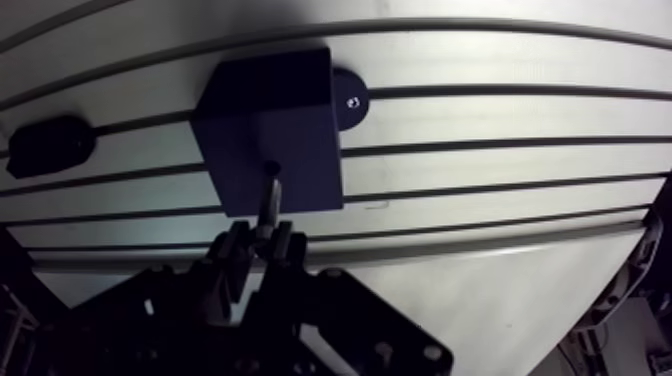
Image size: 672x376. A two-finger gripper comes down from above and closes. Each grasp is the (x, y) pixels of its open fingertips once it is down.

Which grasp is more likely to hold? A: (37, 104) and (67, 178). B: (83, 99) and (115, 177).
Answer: A

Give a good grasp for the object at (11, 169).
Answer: [[30, 110], [60, 178]]

